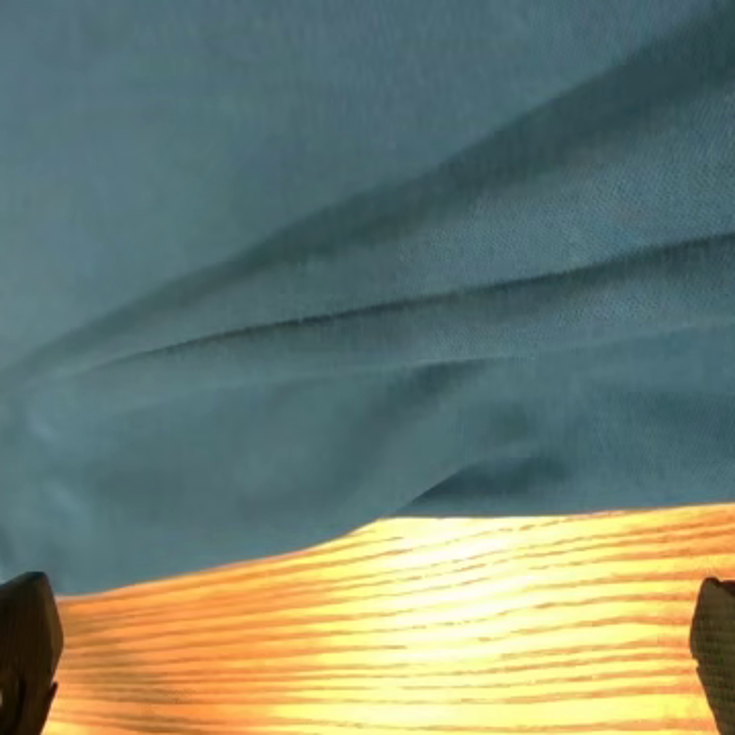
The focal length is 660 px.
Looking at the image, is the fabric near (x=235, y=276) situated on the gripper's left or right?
For the fabric near (x=235, y=276), it's left.

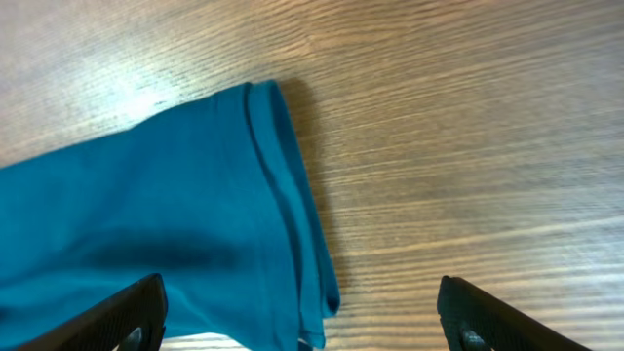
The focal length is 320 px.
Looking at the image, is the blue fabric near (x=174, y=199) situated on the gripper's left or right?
For the blue fabric near (x=174, y=199), it's left.

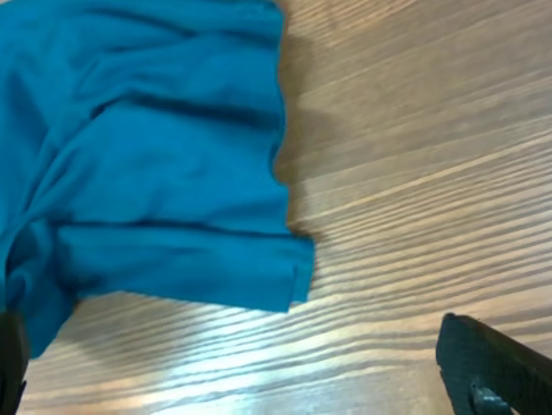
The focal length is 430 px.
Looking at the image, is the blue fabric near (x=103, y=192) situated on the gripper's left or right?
For the blue fabric near (x=103, y=192), it's left.

